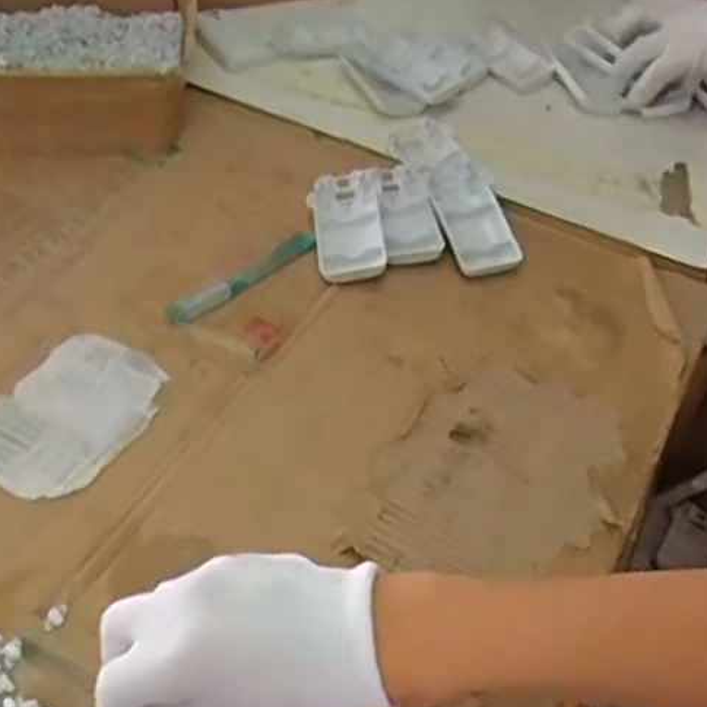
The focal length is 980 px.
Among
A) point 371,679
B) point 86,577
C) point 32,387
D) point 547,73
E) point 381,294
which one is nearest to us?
point 371,679

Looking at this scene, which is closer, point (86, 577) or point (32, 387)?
point (86, 577)

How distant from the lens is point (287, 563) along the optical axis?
1.380 feet

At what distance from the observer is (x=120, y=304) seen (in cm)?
61.7

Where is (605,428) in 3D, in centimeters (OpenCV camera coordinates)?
(14.9, 4.4, 58.9)

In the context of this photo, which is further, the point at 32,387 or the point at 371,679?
the point at 32,387

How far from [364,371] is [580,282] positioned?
6.88 inches

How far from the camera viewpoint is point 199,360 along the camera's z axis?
59.3 centimetres

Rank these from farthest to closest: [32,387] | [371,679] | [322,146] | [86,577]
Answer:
[322,146] → [32,387] → [86,577] → [371,679]

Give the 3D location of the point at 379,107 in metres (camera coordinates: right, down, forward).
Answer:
(0.021, -0.197, 0.777)

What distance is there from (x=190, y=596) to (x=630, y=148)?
53.4cm

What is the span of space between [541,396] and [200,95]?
37.8cm

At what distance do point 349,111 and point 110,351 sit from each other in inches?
11.98

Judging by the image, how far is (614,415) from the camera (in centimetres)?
59.5

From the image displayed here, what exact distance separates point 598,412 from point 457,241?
0.508 feet

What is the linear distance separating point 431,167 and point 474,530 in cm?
29.0

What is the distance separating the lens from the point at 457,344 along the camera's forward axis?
24.53 inches

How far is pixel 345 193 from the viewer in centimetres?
69.0

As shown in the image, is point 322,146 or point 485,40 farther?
point 485,40

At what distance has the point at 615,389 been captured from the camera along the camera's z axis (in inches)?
24.24

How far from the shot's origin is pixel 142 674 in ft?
1.284

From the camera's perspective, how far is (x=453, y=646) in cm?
40.3

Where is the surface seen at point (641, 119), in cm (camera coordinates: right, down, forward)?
(23.5, -19.1, 79.9)
